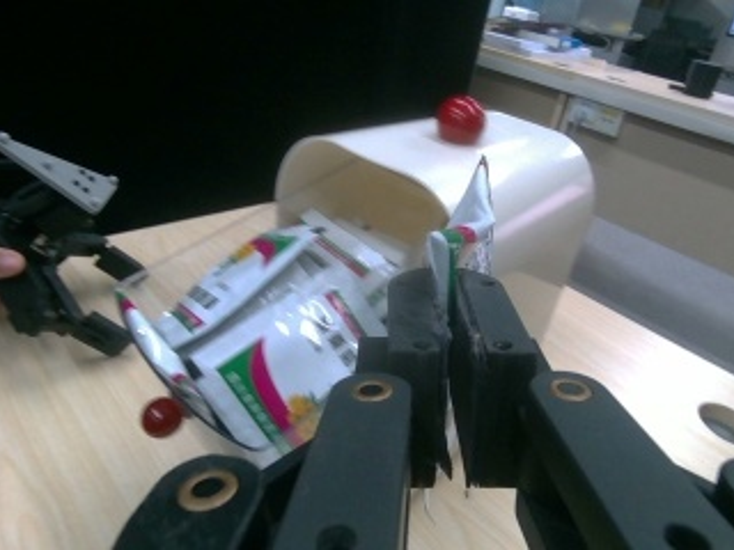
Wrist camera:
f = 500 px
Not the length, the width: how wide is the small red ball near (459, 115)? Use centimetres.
About 2.3 centimetres
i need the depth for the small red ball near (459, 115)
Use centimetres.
About 25.1 centimetres
